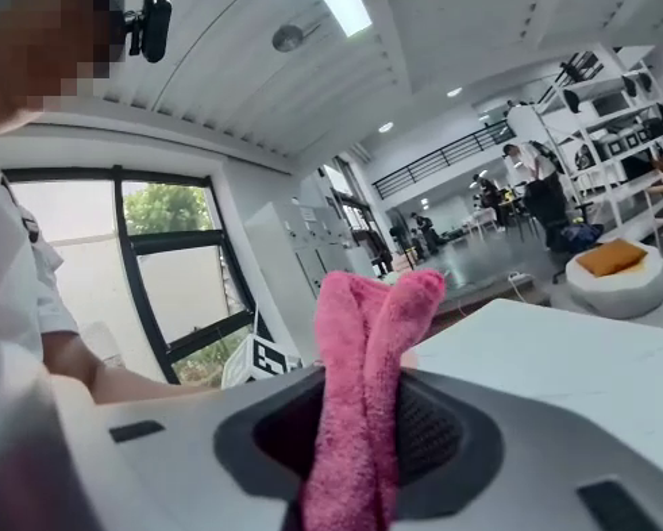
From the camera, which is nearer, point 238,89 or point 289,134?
point 238,89

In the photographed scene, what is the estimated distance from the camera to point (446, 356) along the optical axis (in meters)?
0.503

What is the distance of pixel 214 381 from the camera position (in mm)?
1513

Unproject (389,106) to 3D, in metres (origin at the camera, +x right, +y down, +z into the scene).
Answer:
(0.666, -1.994, 2.075)

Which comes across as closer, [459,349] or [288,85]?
[459,349]

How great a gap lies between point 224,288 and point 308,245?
94.9cm

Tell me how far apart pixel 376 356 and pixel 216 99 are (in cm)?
229.0

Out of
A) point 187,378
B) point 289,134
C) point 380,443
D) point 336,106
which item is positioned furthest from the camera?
point 289,134

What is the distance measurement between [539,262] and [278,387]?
301.1 cm

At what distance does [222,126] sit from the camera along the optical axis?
1.759 metres

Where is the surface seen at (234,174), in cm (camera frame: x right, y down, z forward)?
(-103.3, -93.4, 196.4)

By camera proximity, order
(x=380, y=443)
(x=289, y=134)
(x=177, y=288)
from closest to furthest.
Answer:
(x=380, y=443) → (x=177, y=288) → (x=289, y=134)

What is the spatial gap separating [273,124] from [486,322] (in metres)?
2.637

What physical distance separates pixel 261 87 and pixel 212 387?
2.659m

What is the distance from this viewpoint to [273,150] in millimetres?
2522

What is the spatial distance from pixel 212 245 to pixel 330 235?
3.930 feet

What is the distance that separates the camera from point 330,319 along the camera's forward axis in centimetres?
10.2

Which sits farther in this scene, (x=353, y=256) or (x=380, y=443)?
(x=353, y=256)

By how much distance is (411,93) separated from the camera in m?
1.917

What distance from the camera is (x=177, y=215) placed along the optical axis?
168.4cm

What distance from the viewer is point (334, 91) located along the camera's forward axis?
1831 mm

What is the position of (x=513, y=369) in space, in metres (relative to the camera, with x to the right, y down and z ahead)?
(0.390, 0.233, 0.310)

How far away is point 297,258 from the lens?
5.305 feet
